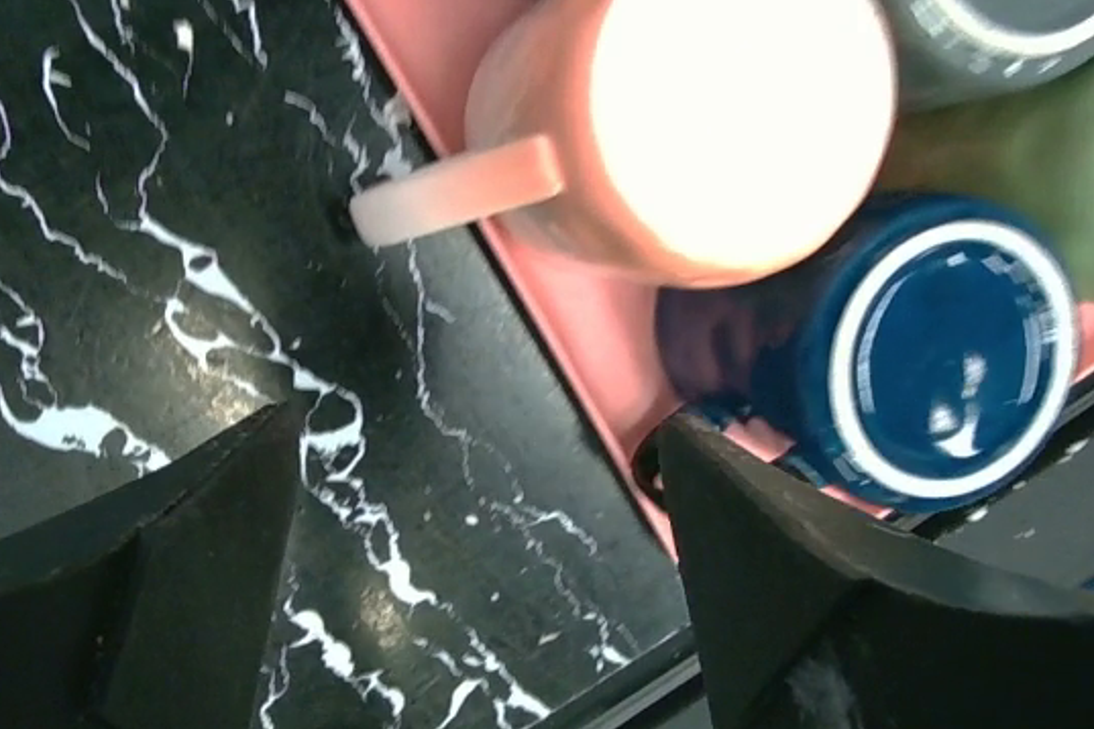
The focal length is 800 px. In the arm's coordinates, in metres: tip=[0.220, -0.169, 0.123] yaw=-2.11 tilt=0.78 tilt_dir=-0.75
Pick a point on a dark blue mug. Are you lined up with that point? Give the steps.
Dark blue mug: pixel (913, 353)
Going straight down, the gripper lands at: (416, 347)
Gap right in the image ≈ 0.113 m
Gap up in the image ≈ 0.009 m
Image right, in the arm's axes = (cos(yaw), sin(yaw)) = (cos(-2.11), sin(-2.11)) = (-0.513, -0.858)
Image up, in the arm's axes = (-sin(yaw), cos(yaw)) = (0.858, -0.513)
Move = gap right × image right + gap up × image up = 0.113 × (-0.513, -0.858) + 0.009 × (0.858, -0.513) = (-0.050, -0.102) m
Target = tip + move = (0.220, -0.169) + (-0.050, -0.102) = (0.170, -0.271) m
Length of the move = √((-0.050)² + (-0.102)²) = 0.114 m
Lined up (within 0.02 m)? 0.114 ≥ 0.02, so no
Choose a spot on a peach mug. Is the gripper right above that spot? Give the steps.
Peach mug: pixel (679, 123)
Going straight down, the gripper lands at: (416, 347)
Gap right in the image ≈ 0.043 m
Gap up in the image ≈ 0.060 m
Image right, in the arm's axes = (cos(yaw), sin(yaw)) = (cos(-2.11), sin(-2.11)) = (-0.513, -0.858)
Image up, in the arm's axes = (-sin(yaw), cos(yaw)) = (0.858, -0.513)
Move = gap right × image right + gap up × image up = 0.043 × (-0.513, -0.858) + 0.060 × (0.858, -0.513) = (0.029, -0.068) m
Target = tip + move = (0.220, -0.169) + (0.029, -0.068) = (0.249, -0.237) m
Length of the move = √(0.029² + (-0.068)²) = 0.074 m
Lined up (within 0.02 m)? 0.074 ≥ 0.02, so no
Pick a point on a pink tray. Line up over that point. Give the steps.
Pink tray: pixel (430, 21)
Going straight down, the gripper lands at: (416, 347)
Gap right in the image ≈ 0.003 m
Gap up in the image ≈ 0.101 m
Image right, in the arm's axes = (cos(yaw), sin(yaw)) = (cos(-2.11), sin(-2.11)) = (-0.513, -0.858)
Image up, in the arm's axes = (-sin(yaw), cos(yaw)) = (0.858, -0.513)
Move = gap right × image right + gap up × image up = 0.003 × (-0.513, -0.858) + 0.101 × (0.858, -0.513) = (0.085, -0.054) m
Target = tip + move = (0.220, -0.169) + (0.085, -0.054) = (0.305, -0.223) m
Length of the move = √(0.085² + (-0.054)²) = 0.101 m
Already lined up (within 0.02 m)? 0.101 ≥ 0.02, so no
